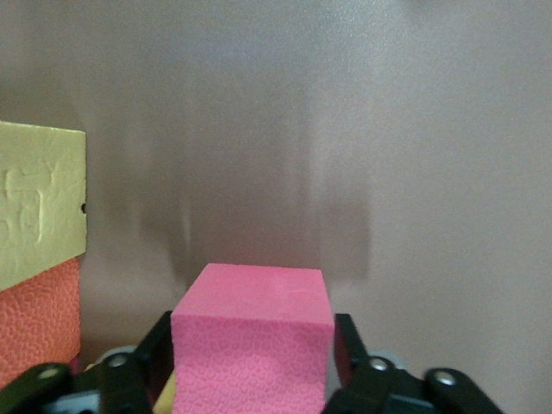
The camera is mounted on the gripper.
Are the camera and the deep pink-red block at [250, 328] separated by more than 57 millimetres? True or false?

True

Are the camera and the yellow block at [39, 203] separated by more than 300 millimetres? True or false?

False

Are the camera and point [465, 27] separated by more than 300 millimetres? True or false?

False

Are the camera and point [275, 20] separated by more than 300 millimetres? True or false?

False

